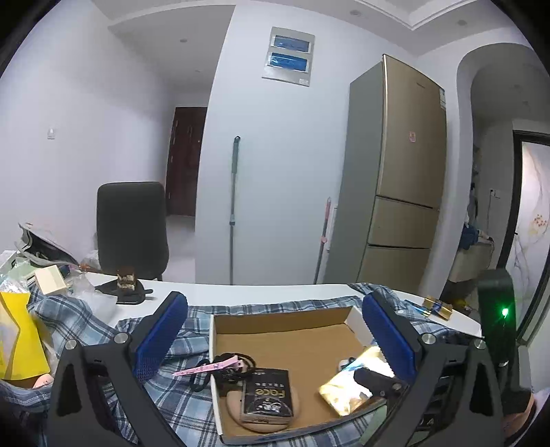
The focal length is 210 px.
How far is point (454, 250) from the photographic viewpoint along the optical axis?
3.969 ft

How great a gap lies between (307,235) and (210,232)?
66.3 centimetres

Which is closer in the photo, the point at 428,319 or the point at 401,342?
the point at 401,342

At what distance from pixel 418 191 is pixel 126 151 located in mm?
2933

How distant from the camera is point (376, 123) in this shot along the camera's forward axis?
91.9 cm

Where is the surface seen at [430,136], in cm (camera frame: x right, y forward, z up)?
(87.9, 86.3, 54.2)

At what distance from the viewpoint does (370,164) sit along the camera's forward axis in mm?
1004

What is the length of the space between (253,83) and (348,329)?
143.1 centimetres

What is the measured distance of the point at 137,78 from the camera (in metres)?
1.659

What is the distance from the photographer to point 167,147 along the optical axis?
10.922ft

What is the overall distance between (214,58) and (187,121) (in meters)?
1.649

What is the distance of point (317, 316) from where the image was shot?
32.3 cm

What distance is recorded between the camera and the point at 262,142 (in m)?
1.259

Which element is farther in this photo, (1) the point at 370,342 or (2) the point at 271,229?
(2) the point at 271,229

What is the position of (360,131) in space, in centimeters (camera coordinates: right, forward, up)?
(51.6, 110.2, 60.7)

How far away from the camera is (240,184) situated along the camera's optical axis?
4.301ft

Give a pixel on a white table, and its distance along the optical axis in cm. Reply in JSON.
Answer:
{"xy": [241, 292], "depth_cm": 43.0}

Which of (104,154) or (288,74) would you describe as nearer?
(288,74)

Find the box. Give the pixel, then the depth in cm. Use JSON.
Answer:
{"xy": [275, 317], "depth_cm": 30.3}
